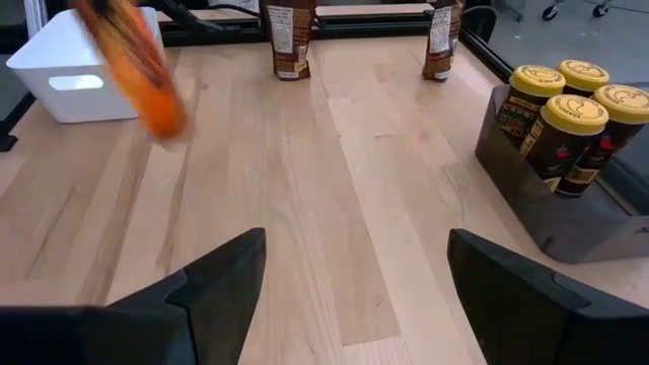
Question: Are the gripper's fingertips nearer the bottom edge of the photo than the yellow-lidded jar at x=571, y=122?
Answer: Yes.

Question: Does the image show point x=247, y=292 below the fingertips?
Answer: Yes.

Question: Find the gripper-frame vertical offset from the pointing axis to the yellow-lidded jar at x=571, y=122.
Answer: Approximately 7 mm up.

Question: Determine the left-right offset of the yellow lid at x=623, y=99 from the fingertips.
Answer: Probably 260 mm to the right.

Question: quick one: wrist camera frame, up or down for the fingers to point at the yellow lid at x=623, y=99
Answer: Up, toward the yellow lid at x=623, y=99.

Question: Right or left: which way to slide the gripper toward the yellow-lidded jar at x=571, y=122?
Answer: It's right for the yellow-lidded jar at x=571, y=122.

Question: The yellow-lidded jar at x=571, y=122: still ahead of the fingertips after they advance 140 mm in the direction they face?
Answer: yes

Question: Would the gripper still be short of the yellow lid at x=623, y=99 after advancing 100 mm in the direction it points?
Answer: yes

